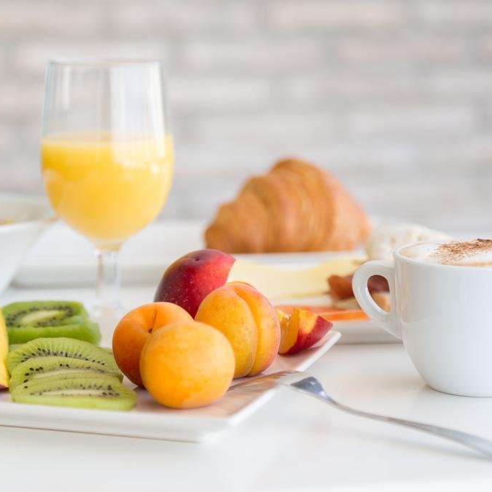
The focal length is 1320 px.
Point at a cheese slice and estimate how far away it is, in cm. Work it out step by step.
Pixel: (291, 277)
Endpoints: (227, 280), (360, 264)
Apparent size = sqrt((360 - 227)^2 + (280 - 264)^2) = 134 px
Physical size ≈ 9.1 cm
Distance from the camera = focal length * physical size / apparent size = 1320 * 9.1 / 134 = 89.6 cm
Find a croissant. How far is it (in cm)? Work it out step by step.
Pixel: (289, 213)
Endpoints: (210, 223), (359, 207)
Apparent size = sqrt((359 - 210)^2 + (223 - 207)^2) = 150 px
Physical size ≈ 13.0 cm
Distance from the camera = focal length * physical size / apparent size = 1320 * 13.0 / 150 = 114.4 cm
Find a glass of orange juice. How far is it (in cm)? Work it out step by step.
Pixel: (105, 157)
Endpoints: (103, 60), (112, 316)
Apparent size = sqrt((112 - 103)^2 + (316 - 60)^2) = 256 px
Physical size ≈ 17.1 cm
Distance from the camera = focal length * physical size / apparent size = 1320 * 17.1 / 256 = 88.2 cm
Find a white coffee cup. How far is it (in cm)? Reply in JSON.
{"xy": [470, 320], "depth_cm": 68.4}
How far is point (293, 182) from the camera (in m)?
1.177
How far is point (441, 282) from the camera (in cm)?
68.3
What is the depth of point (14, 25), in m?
1.542
